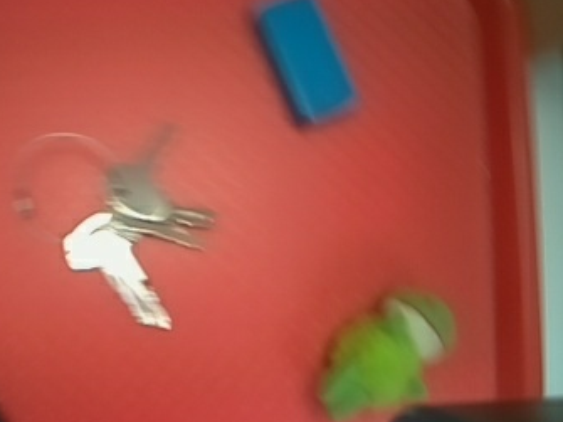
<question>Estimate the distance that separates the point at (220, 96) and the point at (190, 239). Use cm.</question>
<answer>6.8 centimeters</answer>
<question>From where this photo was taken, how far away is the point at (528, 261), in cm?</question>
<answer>28.4 centimeters</answer>
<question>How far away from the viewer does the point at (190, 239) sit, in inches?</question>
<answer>10.0 inches</answer>
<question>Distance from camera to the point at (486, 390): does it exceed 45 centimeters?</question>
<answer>no</answer>
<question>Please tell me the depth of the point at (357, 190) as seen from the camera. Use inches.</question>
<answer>11.0 inches</answer>
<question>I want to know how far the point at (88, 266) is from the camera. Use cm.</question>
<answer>24.1 centimeters</answer>
